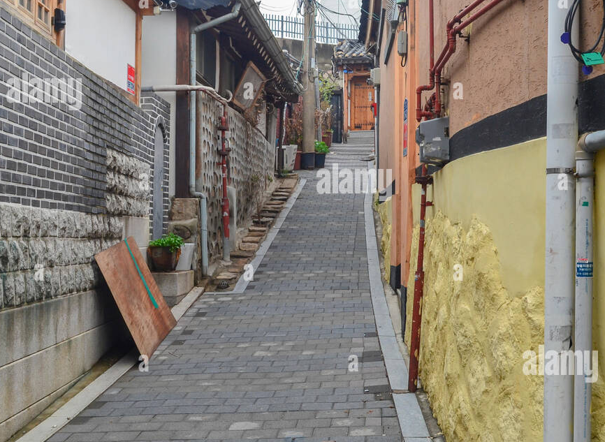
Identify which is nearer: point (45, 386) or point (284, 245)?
point (45, 386)

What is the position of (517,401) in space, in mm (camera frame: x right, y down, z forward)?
(1187, 997, 3589)

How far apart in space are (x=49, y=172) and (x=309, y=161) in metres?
19.4

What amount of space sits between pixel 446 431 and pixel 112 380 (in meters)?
3.98

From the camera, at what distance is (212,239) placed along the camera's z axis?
520 inches

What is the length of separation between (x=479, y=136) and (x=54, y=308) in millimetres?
4481

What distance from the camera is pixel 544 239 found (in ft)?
11.0

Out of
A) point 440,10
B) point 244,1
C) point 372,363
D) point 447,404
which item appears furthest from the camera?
point 244,1

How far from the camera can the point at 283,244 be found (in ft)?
51.3

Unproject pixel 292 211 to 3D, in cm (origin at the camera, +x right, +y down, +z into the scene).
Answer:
(-28, -26, 1911)

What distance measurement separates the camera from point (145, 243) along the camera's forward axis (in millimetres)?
10738

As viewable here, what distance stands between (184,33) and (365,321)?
649 cm

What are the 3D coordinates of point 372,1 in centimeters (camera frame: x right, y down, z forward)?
(163, -515, 1537)

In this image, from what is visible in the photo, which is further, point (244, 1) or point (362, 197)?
point (362, 197)

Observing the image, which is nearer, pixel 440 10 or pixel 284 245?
pixel 440 10

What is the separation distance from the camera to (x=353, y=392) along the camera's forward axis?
6862 millimetres

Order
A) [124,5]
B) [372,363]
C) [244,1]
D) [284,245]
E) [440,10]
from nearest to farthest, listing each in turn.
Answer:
1. [440,10]
2. [372,363]
3. [124,5]
4. [244,1]
5. [284,245]

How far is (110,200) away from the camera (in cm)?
870

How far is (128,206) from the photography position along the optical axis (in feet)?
31.0

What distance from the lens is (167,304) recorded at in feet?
34.3

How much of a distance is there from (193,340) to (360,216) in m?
9.60

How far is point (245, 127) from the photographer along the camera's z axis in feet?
55.9

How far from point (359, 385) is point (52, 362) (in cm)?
310
